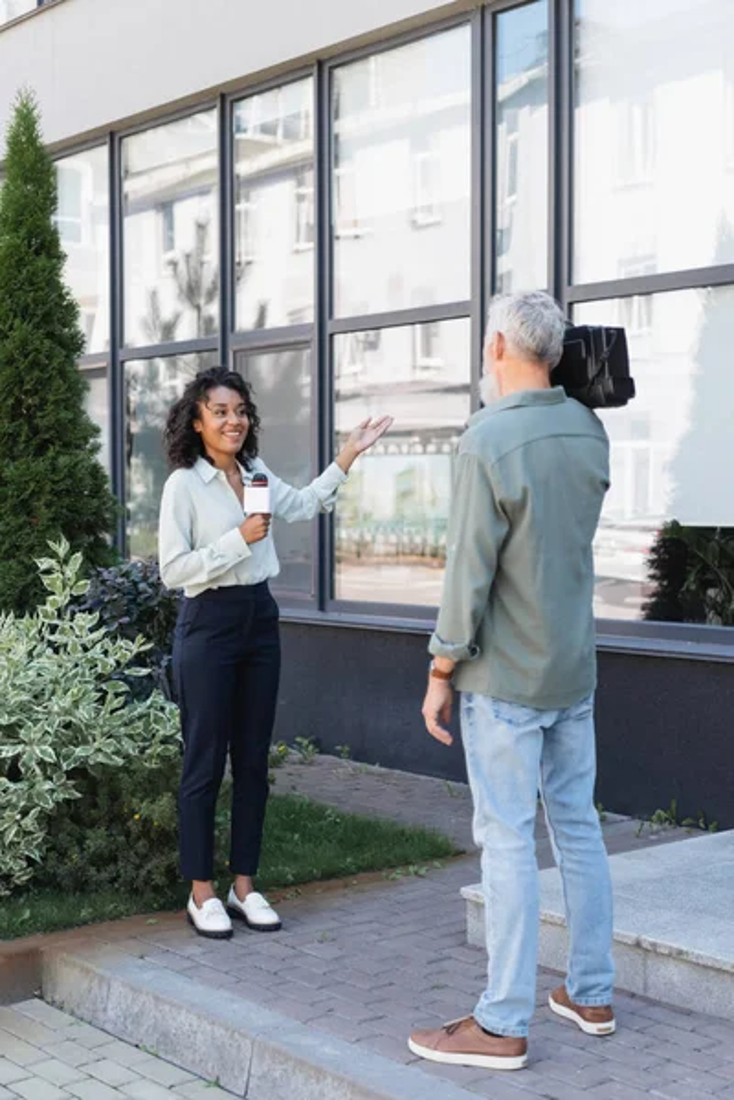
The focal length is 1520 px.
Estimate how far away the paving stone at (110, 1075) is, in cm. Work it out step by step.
Opposite edges: (90, 1063), (131, 1083)
Real span ~ 13.3 cm
Apparent span = sqrt((131 - 90)**2 + (1083 - 1063)**2) = 46 px
Depth = focal length * real span / apparent span = 1520 * 13.3 / 46 = 439.5 cm
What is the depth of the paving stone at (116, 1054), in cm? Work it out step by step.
Opposite edges: (91, 1052), (148, 1058)
Real span ~ 17.7 cm
Apparent span = sqrt((148 - 91)**2 + (1058 - 1052)**2) = 57 px
Depth = focal length * real span / apparent span = 1520 * 17.7 / 57 = 472.0 cm
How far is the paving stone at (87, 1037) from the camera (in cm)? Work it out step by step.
Opposite edges: (68, 1027), (107, 1045)
Real span ~ 13.7 cm
Apparent span = sqrt((107 - 68)**2 + (1045 - 1027)**2) = 43 px
Depth = focal length * real span / apparent span = 1520 * 13.7 / 43 = 484.3 cm
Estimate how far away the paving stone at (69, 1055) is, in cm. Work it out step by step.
Opposite edges: (42, 1058), (92, 1050)
Real span ~ 15.5 cm
Apparent span = sqrt((92 - 42)**2 + (1058 - 1050)**2) = 51 px
Depth = focal length * real span / apparent span = 1520 * 15.5 / 51 = 462.0 cm
